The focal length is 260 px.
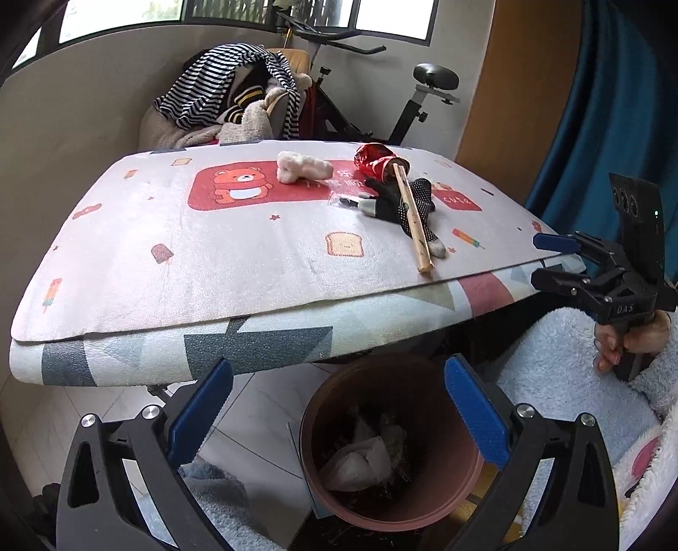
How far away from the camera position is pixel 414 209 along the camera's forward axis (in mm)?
315

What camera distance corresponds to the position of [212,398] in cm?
8.7

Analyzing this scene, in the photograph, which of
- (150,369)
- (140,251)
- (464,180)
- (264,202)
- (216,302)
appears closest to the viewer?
(150,369)

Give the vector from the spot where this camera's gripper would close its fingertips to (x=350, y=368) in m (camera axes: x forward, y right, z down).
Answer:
(0.217, 0.018, 0.085)

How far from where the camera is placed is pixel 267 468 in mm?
479

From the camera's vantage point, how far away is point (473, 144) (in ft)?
2.204

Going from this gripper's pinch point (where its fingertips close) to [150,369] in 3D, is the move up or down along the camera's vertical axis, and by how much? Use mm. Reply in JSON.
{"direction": "down", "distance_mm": 32}

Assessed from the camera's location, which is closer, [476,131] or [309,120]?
[476,131]

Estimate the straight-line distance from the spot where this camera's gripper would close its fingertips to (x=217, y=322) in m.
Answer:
0.112

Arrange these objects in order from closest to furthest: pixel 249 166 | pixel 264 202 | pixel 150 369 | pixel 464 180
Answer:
pixel 150 369 → pixel 264 202 → pixel 249 166 → pixel 464 180

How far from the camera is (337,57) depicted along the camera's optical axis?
3.459ft

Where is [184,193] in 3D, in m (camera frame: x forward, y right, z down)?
(0.327, -0.230, -0.133)

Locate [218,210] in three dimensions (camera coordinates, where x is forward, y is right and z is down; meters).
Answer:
(0.301, -0.153, -0.092)

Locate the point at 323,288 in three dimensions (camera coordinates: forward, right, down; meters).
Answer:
(0.229, -0.013, 0.006)

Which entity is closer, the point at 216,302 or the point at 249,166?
the point at 216,302

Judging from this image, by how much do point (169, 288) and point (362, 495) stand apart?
1.349 feet

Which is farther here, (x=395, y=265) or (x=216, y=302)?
(x=395, y=265)

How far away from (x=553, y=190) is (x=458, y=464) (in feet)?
2.652

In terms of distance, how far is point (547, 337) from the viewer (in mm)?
269

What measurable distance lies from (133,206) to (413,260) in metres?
0.397

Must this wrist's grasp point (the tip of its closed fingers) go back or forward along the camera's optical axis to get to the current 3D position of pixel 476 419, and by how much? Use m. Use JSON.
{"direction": "back", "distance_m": 0.055}

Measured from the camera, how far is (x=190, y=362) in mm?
166

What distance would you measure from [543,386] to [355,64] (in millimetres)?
1561

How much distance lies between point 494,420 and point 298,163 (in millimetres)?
388

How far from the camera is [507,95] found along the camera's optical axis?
1.674ft

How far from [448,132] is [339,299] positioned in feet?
4.317

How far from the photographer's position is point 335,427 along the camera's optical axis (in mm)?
438
